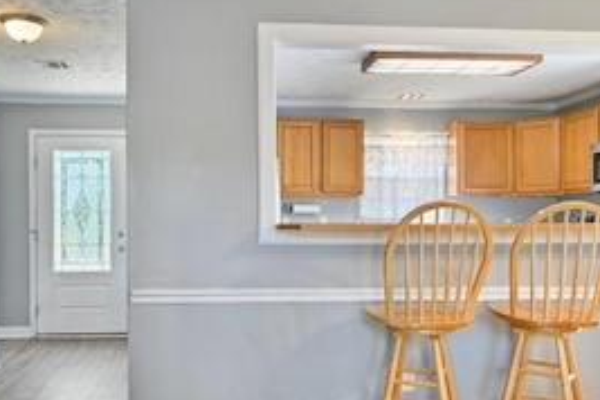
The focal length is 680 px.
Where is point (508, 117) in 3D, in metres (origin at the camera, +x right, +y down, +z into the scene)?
(2.09, -0.82, 7.13)

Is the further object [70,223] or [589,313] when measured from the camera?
[70,223]

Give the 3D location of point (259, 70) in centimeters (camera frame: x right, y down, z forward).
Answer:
(-20, -60, 321)

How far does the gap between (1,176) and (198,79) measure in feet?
13.4

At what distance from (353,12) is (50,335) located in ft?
15.5

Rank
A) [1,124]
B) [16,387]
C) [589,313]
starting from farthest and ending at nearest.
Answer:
1. [1,124]
2. [16,387]
3. [589,313]

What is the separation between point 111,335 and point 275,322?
3876 mm

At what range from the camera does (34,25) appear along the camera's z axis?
12.8 feet

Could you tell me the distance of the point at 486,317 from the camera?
335cm

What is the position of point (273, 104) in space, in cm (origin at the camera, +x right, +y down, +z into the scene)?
(-13, -44, 320)

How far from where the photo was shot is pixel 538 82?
6.04 m

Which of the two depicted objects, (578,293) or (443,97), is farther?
(443,97)

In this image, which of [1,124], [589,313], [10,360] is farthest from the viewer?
[1,124]

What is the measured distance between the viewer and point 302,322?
10.6ft

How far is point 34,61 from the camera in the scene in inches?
201

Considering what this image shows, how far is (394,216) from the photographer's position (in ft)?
23.1

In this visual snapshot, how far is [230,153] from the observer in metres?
3.20

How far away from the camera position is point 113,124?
663 centimetres

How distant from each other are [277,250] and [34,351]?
11.7 feet

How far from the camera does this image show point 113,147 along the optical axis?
6.65 m

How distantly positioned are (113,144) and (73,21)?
102 inches

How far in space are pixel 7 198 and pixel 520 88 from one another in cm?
490

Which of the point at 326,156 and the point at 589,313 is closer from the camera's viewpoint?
the point at 589,313
